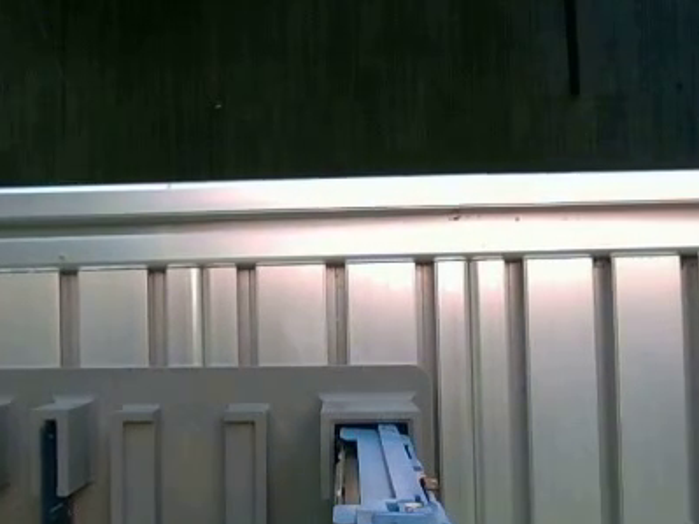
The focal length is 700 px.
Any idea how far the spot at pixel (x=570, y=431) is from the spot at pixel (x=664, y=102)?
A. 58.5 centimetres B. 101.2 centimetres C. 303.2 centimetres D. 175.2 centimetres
B.
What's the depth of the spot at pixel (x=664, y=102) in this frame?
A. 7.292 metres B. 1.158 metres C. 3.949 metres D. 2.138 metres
B.
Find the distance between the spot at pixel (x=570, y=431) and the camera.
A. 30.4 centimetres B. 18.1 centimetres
A.
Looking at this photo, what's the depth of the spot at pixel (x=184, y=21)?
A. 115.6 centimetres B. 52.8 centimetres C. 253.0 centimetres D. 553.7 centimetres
A.
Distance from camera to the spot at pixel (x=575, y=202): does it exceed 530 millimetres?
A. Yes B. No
B.
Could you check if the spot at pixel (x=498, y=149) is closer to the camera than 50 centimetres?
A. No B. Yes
A.
